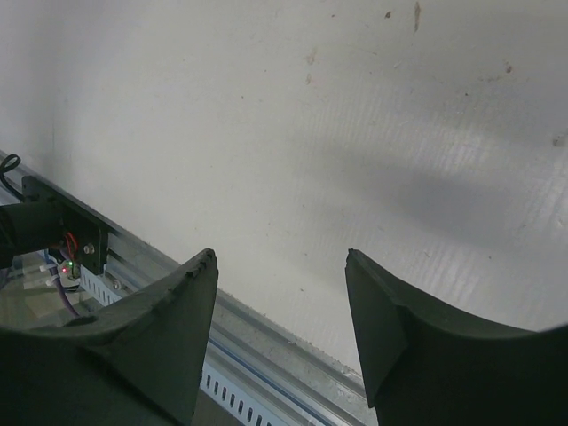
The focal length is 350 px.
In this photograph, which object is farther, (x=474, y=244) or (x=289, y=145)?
(x=289, y=145)

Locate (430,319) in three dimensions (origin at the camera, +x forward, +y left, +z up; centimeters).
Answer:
(7.4, -3.1, -2.3)

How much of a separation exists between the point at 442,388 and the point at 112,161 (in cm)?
38.9

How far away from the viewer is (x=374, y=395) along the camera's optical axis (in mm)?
103

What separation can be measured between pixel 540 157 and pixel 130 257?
378mm

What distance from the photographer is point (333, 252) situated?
244mm

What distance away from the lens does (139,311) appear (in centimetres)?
8.1

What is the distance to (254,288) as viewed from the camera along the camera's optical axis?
11.47 inches

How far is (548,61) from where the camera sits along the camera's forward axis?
0.163 meters

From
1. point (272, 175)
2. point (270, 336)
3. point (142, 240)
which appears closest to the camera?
point (272, 175)

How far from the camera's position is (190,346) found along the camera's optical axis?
105 millimetres

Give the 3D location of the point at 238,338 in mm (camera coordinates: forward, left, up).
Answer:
(316, 43, -113)

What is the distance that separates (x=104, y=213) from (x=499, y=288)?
15.45 inches

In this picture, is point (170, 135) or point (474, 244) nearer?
point (474, 244)

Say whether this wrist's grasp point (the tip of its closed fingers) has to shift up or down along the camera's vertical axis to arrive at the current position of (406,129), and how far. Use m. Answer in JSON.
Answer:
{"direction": "up", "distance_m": 0.069}

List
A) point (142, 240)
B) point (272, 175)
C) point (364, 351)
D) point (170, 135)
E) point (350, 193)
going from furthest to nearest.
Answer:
point (142, 240)
point (170, 135)
point (272, 175)
point (350, 193)
point (364, 351)

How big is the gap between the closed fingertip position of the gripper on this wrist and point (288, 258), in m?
0.118

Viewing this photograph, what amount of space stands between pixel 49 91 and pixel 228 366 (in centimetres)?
39.0

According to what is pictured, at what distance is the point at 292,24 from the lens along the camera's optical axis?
23.1 cm

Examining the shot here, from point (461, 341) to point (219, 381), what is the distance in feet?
1.103

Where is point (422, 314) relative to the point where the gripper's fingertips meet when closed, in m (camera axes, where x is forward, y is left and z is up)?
(-0.070, -0.033, -0.005)

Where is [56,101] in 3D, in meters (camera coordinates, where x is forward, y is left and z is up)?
(0.415, 0.278, 0.138)

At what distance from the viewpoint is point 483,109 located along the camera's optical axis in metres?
0.181

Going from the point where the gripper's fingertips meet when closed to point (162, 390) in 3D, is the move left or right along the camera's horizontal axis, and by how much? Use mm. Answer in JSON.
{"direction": "left", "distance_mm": 28}

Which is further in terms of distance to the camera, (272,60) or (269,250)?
(269,250)

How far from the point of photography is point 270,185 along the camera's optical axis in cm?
26.4

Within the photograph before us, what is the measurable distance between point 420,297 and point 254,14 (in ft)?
0.765
